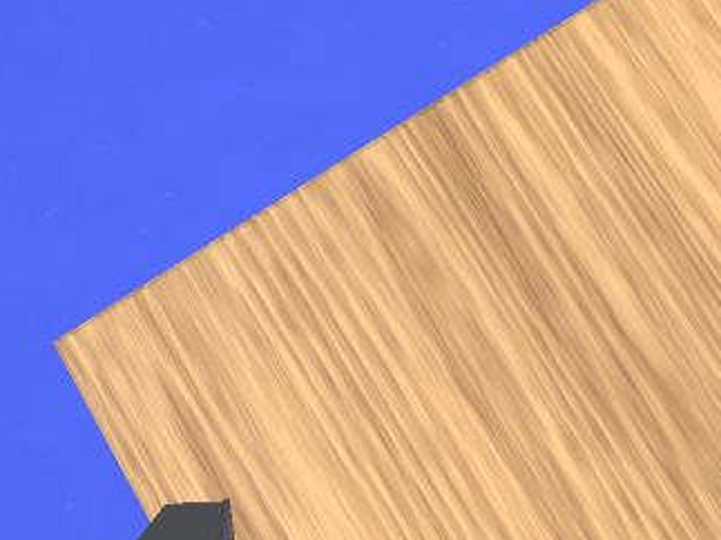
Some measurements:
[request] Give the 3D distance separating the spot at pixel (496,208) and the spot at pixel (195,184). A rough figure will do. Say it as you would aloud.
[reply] Eighty-four centimetres.
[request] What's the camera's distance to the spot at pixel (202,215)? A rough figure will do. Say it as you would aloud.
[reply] One hundred twenty centimetres.
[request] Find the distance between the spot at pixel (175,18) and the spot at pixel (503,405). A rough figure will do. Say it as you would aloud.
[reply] Ninety-two centimetres.
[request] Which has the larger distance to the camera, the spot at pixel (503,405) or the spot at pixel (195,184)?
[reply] The spot at pixel (195,184).
